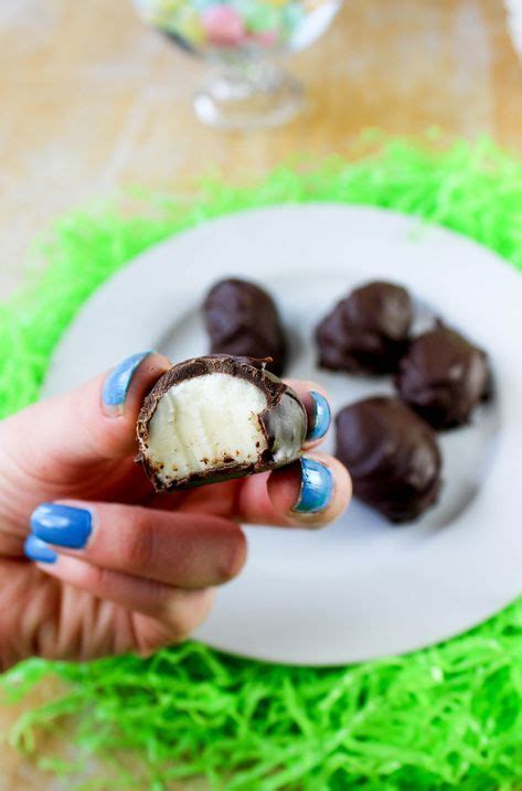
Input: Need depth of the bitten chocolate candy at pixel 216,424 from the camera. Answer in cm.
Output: About 25.2 cm.
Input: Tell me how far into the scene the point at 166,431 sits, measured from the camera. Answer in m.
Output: 0.252 m.
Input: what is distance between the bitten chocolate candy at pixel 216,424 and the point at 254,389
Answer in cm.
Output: Estimated: 1.1 cm.
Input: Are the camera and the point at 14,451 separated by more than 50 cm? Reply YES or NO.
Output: NO.
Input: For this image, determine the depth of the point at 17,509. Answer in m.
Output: Roughly 0.322 m.
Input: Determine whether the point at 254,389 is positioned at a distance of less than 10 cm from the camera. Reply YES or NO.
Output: NO.
